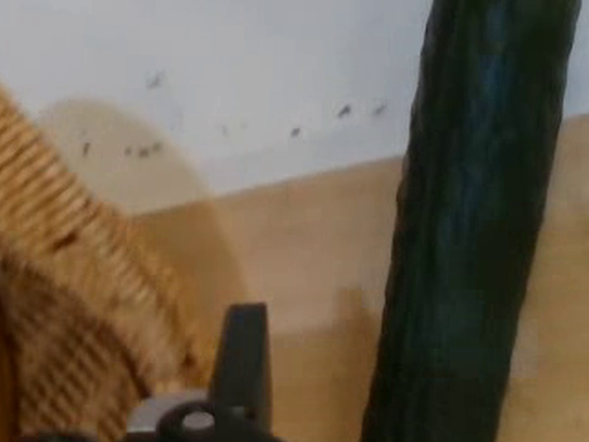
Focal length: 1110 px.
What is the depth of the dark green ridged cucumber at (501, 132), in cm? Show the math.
Real size ≈ 3.8 cm
Endpoints: (411, 117), (555, 141)
Apparent size = √((555 − 411)² + (141 − 117)²) = 146 px
Distance = focal length × real size ÷ apparent size = 1110 × 3.8 ÷ 146 = 28.9 cm
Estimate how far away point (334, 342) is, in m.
0.330
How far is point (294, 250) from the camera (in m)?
0.338
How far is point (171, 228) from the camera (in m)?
0.354
